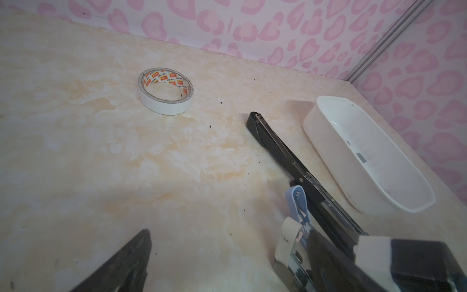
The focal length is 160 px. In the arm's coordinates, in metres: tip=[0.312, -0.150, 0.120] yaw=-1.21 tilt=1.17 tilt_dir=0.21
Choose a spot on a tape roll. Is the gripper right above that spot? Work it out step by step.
Tape roll: pixel (154, 75)
Where the gripper would land: (191, 262)
Gap right in the image ≈ -0.105 m
Gap up in the image ≈ 0.265 m
Image right, in the arm's axes = (cos(yaw), sin(yaw)) = (cos(-1.21), sin(-1.21)) = (0.353, -0.936)
Image up, in the arm's axes = (-sin(yaw), cos(yaw)) = (0.936, 0.353)
Move = gap right × image right + gap up × image up = -0.105 × (0.353, -0.936) + 0.265 × (0.936, 0.353) = (0.211, 0.192) m
Target = tip + move = (0.312, -0.150) + (0.211, 0.192) = (0.523, 0.042) m
Distance to move = √(0.211² + 0.192²) = 0.285 m
Lined up (within 0.02 m)? 0.285 ≥ 0.02, so no
